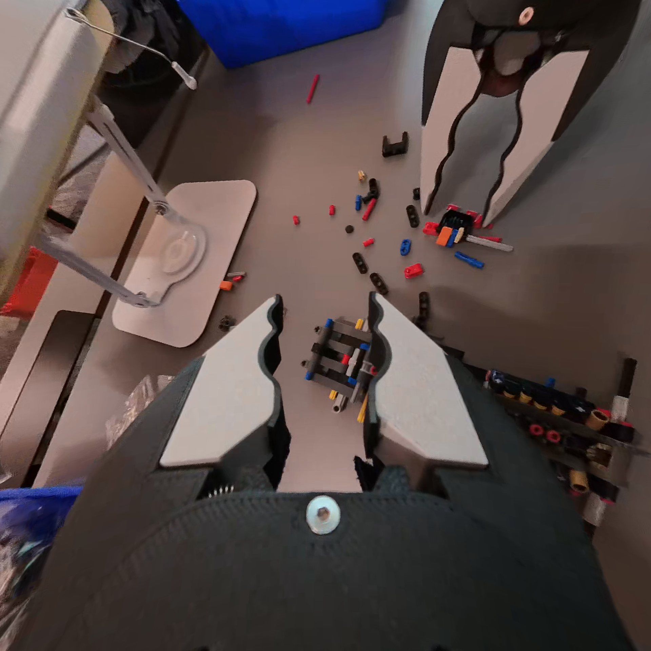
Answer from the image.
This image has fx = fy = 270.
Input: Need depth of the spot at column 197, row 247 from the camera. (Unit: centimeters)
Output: The camera is 34.0 cm from the spot at column 197, row 247.
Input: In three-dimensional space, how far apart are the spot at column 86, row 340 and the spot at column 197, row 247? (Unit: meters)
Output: The distance is about 0.214 m.
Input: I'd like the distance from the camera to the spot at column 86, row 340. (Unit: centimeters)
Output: It's 38.1 cm away.
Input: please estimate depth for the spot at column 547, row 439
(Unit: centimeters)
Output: The camera is 15.2 cm from the spot at column 547, row 439.
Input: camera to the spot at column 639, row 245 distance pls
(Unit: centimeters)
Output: Approximately 19.0 cm.
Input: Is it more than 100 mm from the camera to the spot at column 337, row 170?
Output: Yes
